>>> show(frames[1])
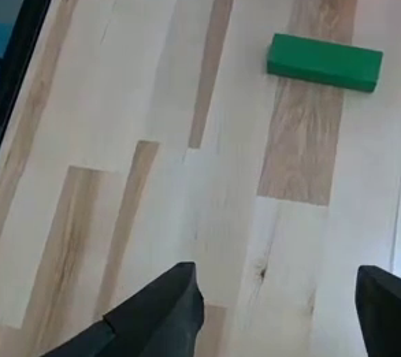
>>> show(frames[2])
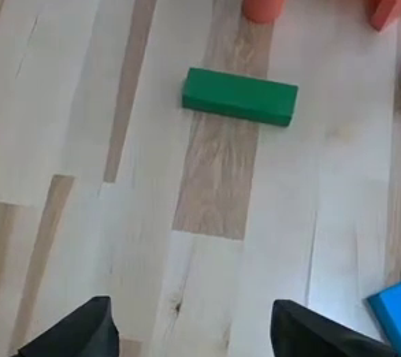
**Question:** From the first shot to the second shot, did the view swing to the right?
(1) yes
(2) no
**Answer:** (1)

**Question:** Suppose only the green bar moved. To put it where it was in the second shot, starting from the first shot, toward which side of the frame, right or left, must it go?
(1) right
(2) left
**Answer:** (2)

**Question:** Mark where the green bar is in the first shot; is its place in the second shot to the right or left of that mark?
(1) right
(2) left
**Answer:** (2)

